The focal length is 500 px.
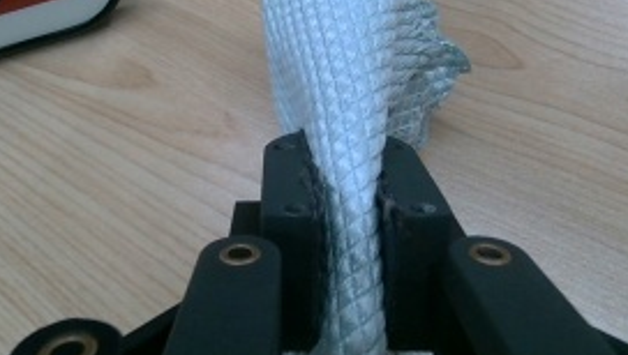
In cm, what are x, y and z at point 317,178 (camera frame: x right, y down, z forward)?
(0.0, 0.0, 8.9)

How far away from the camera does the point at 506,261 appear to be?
2.77 inches

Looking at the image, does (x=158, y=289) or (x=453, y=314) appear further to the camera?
(x=158, y=289)

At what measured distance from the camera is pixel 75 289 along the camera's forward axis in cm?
13.4

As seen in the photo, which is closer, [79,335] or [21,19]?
[79,335]

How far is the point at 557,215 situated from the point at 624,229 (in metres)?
0.015

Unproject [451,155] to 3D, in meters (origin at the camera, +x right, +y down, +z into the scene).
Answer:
(0.036, -0.006, 0.135)

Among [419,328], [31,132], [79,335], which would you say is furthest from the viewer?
[31,132]

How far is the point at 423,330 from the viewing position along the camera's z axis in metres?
0.079

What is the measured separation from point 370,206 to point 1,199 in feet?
0.400

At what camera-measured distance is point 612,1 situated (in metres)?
0.146

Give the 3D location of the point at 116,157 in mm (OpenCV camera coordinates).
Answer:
(-59, -6, 148)

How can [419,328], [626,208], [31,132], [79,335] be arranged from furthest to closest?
1. [31,132]
2. [626,208]
3. [419,328]
4. [79,335]

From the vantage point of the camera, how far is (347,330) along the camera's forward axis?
79 mm

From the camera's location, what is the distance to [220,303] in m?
0.061

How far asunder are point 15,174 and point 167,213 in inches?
2.12

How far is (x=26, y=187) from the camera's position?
5.84 inches

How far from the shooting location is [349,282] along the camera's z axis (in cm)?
8.1

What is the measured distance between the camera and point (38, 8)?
154 mm

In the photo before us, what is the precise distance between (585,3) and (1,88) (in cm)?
18.8

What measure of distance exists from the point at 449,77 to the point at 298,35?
1.54 inches

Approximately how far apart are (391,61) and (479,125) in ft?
0.177

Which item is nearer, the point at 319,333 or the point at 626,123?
the point at 319,333
